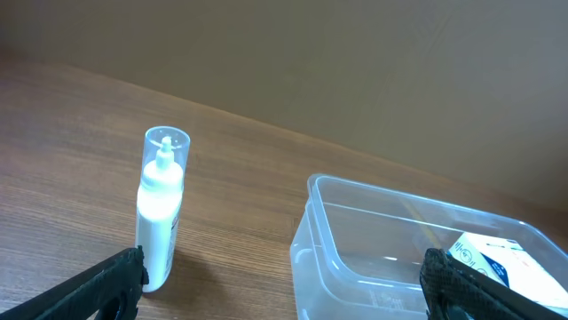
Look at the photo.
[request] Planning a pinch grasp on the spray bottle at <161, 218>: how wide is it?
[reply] about 0.029 metres
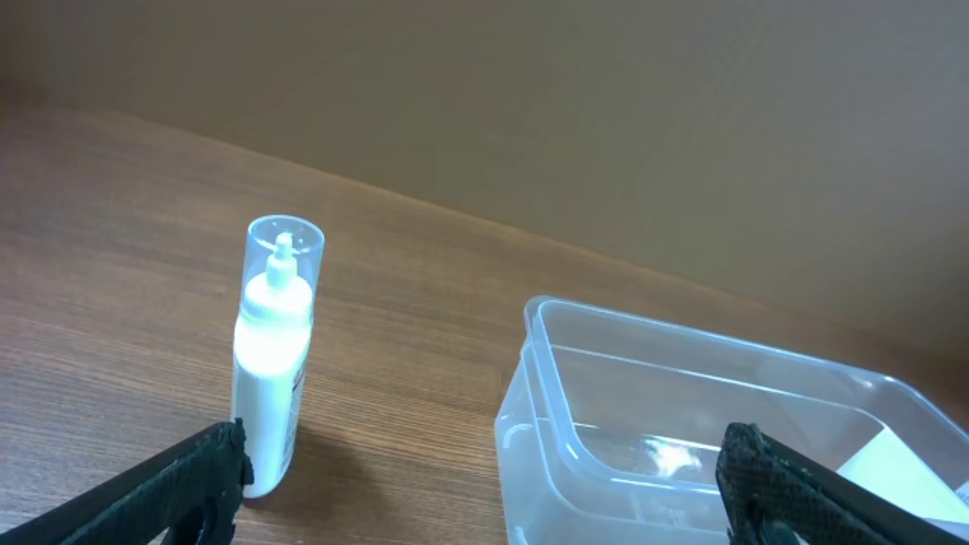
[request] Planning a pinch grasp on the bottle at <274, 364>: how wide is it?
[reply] about 0.029 metres
